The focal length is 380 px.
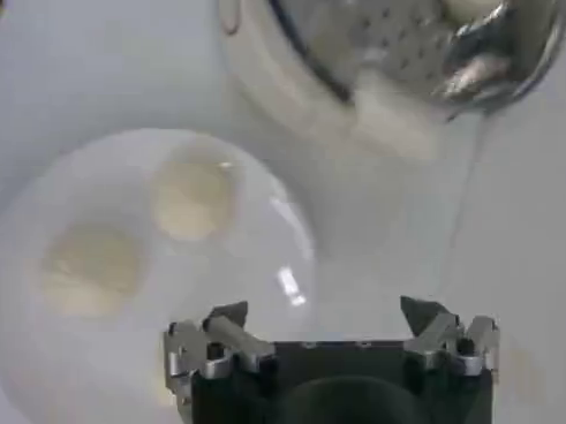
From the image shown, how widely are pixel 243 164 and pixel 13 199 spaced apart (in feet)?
0.678

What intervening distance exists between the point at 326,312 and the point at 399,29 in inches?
12.71

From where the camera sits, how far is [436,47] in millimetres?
352

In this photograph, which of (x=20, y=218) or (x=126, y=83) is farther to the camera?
(x=126, y=83)

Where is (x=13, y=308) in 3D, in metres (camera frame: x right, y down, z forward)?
(-0.229, 0.082, 0.332)

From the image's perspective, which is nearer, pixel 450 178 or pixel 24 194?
pixel 24 194

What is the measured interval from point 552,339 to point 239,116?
0.431 metres

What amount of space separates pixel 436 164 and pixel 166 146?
378 mm

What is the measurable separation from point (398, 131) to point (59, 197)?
293 mm

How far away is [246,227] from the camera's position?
417 millimetres

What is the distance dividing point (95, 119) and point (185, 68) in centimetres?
10.3

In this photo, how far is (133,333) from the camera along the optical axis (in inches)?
14.81

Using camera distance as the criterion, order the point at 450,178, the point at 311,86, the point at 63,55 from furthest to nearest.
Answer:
1. the point at 450,178
2. the point at 63,55
3. the point at 311,86

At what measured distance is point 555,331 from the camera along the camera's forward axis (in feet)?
1.301

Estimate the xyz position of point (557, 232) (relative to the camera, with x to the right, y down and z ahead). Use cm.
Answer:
(33.5, 2.5, 43.2)

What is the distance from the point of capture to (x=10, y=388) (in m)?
0.327

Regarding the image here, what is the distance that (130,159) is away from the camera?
0.364 m

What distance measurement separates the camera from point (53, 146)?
354mm

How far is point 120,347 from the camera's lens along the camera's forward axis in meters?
0.372

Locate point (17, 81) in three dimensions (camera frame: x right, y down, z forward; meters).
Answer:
(-0.231, -0.114, 0.344)

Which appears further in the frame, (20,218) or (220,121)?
(220,121)

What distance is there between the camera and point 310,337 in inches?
17.70

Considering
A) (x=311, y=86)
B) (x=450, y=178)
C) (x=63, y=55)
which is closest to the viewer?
(x=311, y=86)
